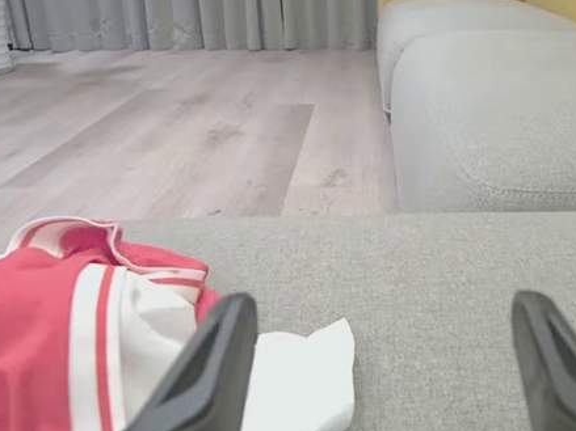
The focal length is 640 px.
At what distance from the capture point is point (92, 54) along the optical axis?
12.595 feet

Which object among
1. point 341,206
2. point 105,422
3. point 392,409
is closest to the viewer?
point 105,422

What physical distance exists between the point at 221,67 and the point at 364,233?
2.969 metres

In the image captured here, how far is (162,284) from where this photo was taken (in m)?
0.286

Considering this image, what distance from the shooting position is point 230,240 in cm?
43.2

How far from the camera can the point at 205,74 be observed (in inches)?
124.16

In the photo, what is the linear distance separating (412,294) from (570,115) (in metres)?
0.516

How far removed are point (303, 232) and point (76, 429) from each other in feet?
0.782

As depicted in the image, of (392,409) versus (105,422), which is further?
(392,409)

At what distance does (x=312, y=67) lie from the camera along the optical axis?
3.220 meters

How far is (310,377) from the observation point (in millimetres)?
259

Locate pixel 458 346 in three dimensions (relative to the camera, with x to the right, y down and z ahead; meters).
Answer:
(0.080, 0.061, 0.289)

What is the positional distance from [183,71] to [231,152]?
4.628 feet

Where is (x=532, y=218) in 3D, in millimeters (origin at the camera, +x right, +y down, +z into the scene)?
(177, 1, 447)

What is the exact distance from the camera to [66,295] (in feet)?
0.803

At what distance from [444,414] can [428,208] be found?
0.534 m

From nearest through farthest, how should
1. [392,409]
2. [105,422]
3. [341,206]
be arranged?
[105,422] → [392,409] → [341,206]

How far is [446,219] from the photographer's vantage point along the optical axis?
447mm

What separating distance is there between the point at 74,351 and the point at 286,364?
3.34 inches

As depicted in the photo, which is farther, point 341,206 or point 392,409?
point 341,206

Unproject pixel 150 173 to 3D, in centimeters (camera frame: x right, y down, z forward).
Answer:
(-36.1, -10.9, 180.1)

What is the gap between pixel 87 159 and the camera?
1965 mm
